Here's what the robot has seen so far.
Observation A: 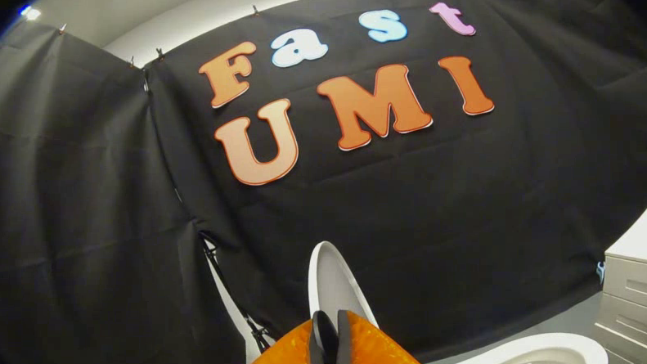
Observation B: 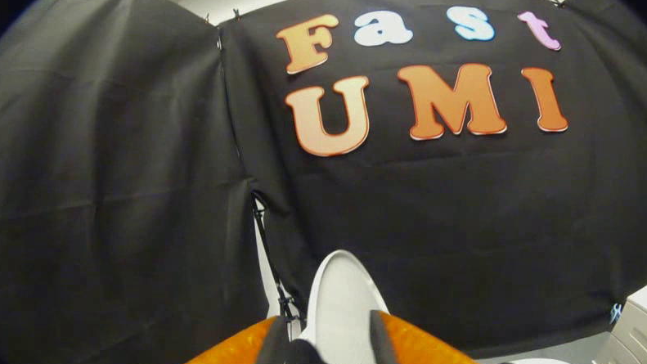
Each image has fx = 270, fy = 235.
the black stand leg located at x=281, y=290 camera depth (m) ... 1.163
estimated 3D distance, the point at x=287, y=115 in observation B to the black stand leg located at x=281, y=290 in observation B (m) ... 0.899
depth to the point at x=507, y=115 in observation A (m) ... 0.897
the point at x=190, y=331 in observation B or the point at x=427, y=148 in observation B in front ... point at x=190, y=331 in observation B
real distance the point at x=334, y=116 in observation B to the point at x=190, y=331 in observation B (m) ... 0.996
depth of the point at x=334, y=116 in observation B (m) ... 0.975
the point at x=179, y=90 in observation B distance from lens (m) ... 0.856
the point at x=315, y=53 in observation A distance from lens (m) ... 0.984
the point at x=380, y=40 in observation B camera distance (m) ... 0.911
